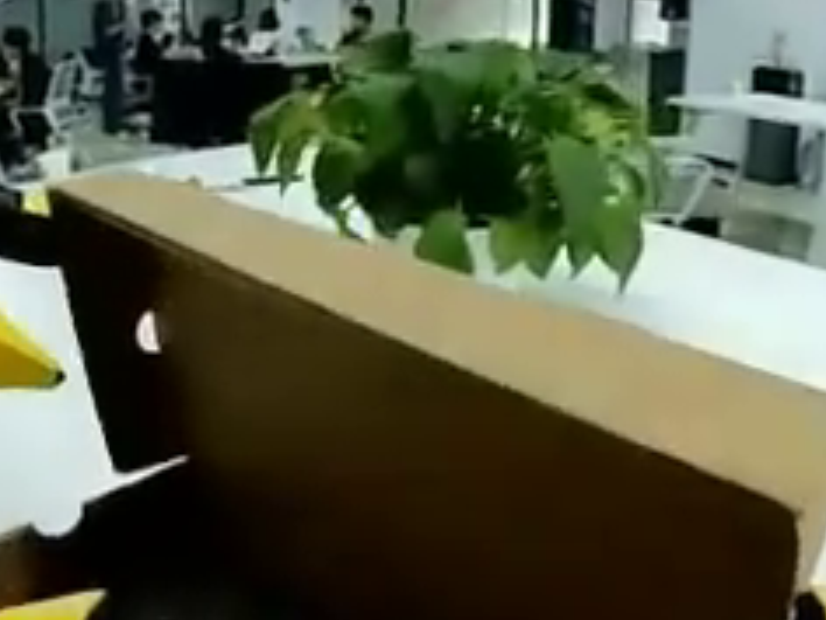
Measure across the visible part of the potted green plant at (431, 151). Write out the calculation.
True size ~ 38.4 cm
Edges: (249, 133), (660, 175)
Apparent size = sqrt((660 - 249)**2 + (175 - 133)**2) = 413 px
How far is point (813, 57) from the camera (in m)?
4.836
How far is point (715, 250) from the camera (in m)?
1.008
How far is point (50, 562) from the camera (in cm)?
29.8
